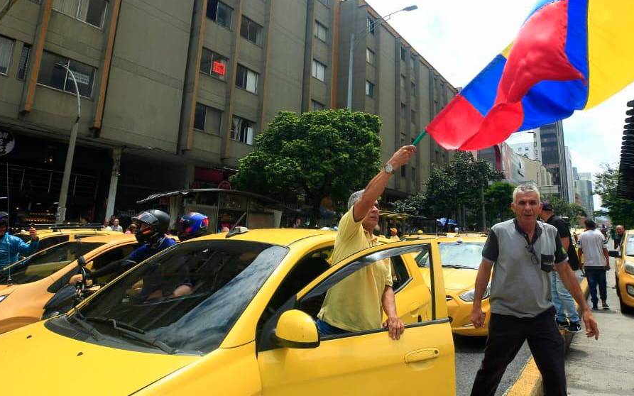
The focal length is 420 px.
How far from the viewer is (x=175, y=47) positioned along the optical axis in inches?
795

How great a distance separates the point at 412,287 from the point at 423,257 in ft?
1.62

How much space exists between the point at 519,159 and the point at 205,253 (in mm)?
83427

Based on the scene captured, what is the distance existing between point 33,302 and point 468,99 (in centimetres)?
473

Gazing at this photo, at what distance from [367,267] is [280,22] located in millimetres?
25778

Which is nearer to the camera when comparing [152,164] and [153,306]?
[153,306]

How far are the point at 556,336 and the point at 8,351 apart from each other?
3.14 meters

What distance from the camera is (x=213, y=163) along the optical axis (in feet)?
72.2

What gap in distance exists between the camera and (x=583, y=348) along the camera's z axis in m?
5.32

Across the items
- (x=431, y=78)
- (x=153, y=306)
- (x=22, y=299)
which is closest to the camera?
(x=153, y=306)

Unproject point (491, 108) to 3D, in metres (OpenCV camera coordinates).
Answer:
(1.58, -0.81, 3.65)

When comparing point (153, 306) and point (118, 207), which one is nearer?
point (153, 306)

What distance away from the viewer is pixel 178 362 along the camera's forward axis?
1.80 metres

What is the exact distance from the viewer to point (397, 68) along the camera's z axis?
3707 centimetres

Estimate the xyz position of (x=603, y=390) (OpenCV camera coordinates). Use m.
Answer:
(2.72, 1.81, 3.95)

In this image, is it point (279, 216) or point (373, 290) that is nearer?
point (373, 290)

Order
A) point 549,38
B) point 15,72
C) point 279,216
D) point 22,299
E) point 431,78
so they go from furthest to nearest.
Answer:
point 431,78 > point 15,72 > point 279,216 > point 22,299 > point 549,38

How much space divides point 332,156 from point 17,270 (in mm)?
16133

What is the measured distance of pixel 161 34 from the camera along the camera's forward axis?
64.4ft

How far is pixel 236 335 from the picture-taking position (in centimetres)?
195

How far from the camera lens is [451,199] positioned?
3269 cm

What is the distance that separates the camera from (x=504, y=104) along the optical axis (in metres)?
3.44

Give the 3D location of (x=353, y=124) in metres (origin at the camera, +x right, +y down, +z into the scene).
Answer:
(1.95, -3.81, 21.29)
